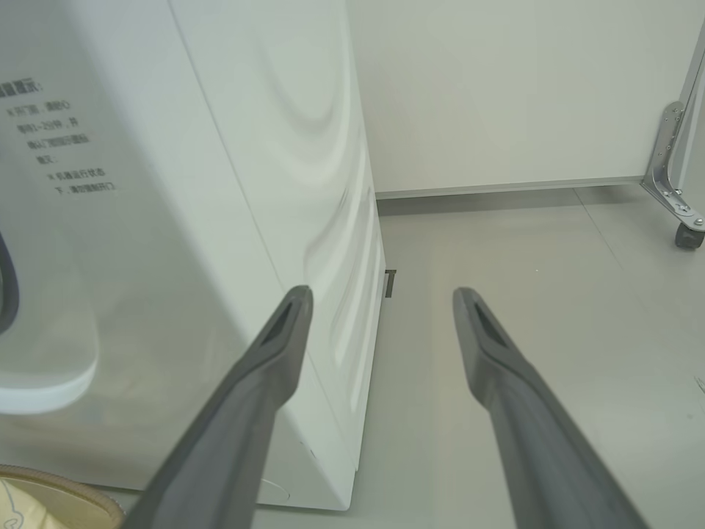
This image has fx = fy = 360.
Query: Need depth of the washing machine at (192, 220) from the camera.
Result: 16.5 centimetres
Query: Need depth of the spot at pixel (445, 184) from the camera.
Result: 86.4 centimetres
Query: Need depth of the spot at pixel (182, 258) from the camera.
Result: 17.1 centimetres
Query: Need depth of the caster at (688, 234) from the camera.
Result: 65.9 centimetres
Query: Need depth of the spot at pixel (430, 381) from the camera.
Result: 54.0 centimetres
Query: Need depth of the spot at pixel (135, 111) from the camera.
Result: 13.7 centimetres
